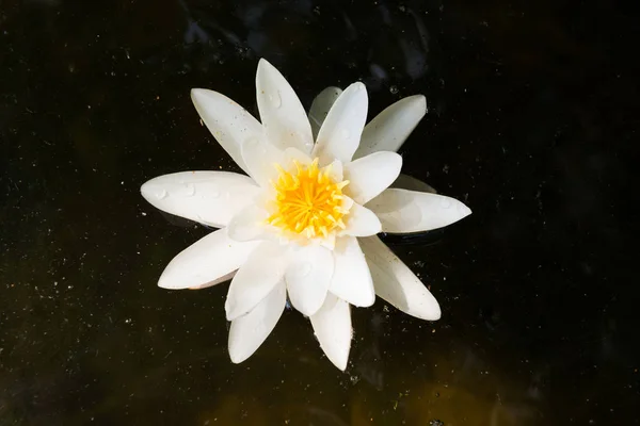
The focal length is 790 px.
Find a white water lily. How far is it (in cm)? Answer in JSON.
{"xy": [301, 213], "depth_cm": 26.8}
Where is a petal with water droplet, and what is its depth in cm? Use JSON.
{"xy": [202, 195], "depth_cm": 27.9}
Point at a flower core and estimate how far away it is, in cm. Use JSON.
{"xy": [308, 200], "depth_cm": 26.6}
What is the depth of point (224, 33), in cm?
33.0
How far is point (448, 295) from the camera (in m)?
0.327
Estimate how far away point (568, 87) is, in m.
0.327
